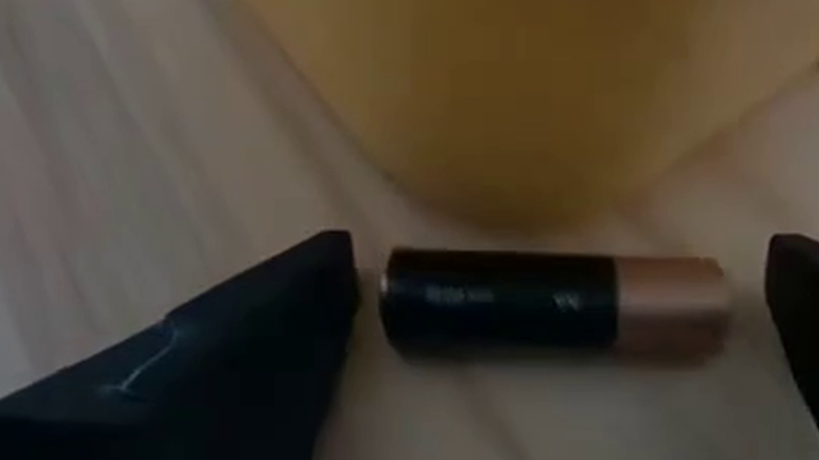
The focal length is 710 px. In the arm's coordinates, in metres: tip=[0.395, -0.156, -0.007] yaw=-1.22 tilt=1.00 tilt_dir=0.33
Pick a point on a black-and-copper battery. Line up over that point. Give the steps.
Black-and-copper battery: at (556, 303)
Going straight down, the gripper lands at: (554, 262)
Gap right in the image ≈ -0.001 m
Gap up in the image ≈ -0.009 m
Image right, in the arm's axes = (cos(yaw), sin(yaw)) = (cos(-1.22), sin(-1.22)) = (0.344, -0.939)
Image up, in the arm's axes = (-sin(yaw), cos(yaw)) = (0.939, 0.344)
Move = gap right × image right + gap up × image up = -0.001 × (0.344, -0.939) + (-0.009) × (0.939, 0.344) = (-0.009, -0.002) m
New position = tip + move = (0.395, -0.156) + (-0.009, -0.002) = (0.386, -0.158) m
Length of the move = √((-0.009)² + (-0.002)²) = 0.009 m
Already lined up (within 0.02 m)? 0.009 < 0.02, so yes
